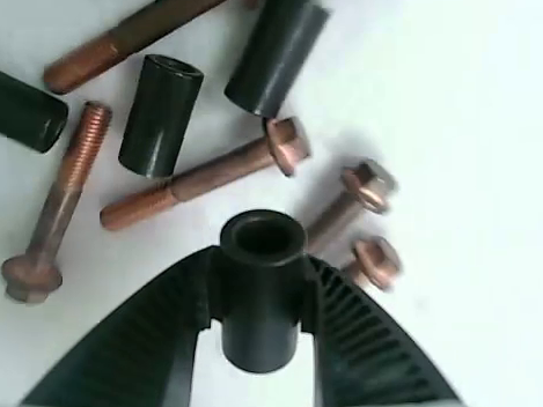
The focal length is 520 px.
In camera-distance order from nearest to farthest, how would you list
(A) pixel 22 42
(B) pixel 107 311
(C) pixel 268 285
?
1. (C) pixel 268 285
2. (A) pixel 22 42
3. (B) pixel 107 311

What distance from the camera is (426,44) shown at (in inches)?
5.86

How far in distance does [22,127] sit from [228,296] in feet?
0.26

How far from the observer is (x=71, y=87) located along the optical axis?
15.1 cm

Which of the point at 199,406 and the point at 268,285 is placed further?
the point at 199,406

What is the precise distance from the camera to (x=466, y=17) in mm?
145

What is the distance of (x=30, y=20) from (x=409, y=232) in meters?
0.13

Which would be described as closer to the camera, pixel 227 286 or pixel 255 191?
pixel 227 286

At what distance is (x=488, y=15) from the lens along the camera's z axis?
145 mm

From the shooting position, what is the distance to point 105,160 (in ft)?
0.55

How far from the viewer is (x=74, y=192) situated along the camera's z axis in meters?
0.17

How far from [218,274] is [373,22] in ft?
0.27

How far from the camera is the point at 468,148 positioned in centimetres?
16.1

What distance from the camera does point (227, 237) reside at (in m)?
0.12

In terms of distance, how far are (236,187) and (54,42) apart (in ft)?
0.23

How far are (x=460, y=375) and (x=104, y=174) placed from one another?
0.495 ft

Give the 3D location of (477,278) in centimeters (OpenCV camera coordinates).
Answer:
(7.2, 2.6, 18.2)

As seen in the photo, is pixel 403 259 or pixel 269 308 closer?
pixel 269 308

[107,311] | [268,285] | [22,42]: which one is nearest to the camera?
[268,285]

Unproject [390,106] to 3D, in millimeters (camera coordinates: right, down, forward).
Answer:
(36, -29, 157)

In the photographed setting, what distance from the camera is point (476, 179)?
166 millimetres

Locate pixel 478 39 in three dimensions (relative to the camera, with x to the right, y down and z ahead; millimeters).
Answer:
(59, -47, 147)

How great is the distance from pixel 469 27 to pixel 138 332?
0.12 metres
